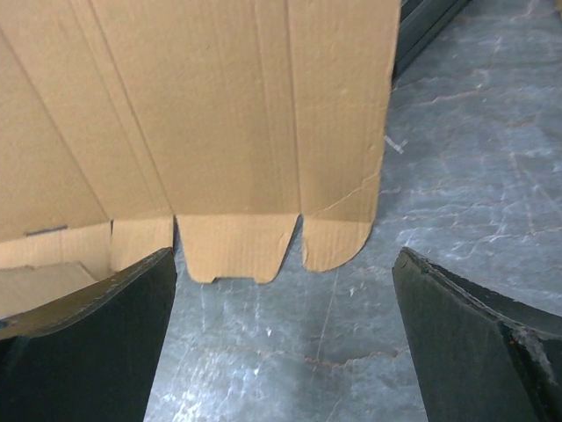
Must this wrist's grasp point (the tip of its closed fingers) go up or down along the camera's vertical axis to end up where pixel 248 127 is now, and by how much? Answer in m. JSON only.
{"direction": "up", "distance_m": 0.065}

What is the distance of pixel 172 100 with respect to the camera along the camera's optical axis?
0.682 ft

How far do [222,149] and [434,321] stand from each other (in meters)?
0.162

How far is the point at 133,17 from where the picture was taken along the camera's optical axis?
0.178m

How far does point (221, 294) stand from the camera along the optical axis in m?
0.251

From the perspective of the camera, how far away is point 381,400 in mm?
208

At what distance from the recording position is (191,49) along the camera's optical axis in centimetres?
18.8

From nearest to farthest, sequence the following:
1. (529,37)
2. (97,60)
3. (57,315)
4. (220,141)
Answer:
(57,315)
(97,60)
(220,141)
(529,37)

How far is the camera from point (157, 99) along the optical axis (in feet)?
0.683

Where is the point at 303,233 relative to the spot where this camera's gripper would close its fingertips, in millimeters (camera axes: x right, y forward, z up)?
(14, 111, 2)

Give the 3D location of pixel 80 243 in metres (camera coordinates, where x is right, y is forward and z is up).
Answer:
(-0.150, 0.285, -0.024)

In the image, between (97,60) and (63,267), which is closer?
(97,60)

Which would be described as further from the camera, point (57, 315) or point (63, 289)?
point (63, 289)

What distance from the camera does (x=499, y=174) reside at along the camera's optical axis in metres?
0.256

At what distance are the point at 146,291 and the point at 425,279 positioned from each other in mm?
85

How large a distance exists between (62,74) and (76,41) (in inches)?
0.82

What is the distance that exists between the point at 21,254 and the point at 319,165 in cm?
22.5

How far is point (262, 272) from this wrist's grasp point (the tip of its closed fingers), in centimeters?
10.6

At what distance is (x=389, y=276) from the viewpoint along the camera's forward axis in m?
0.238

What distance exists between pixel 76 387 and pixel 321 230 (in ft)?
0.636

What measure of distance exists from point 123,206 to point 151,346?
0.568 feet

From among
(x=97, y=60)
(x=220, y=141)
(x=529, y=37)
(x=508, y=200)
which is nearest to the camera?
(x=97, y=60)

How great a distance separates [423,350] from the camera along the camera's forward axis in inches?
4.55

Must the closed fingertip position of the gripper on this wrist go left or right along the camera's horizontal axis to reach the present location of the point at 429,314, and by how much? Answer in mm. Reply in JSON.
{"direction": "right", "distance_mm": 43}

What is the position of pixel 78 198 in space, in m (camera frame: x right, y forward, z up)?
(-0.139, 0.262, 0.009)

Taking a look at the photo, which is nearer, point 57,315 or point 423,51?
point 57,315

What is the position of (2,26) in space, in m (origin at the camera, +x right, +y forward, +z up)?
(-0.131, 0.180, 0.087)
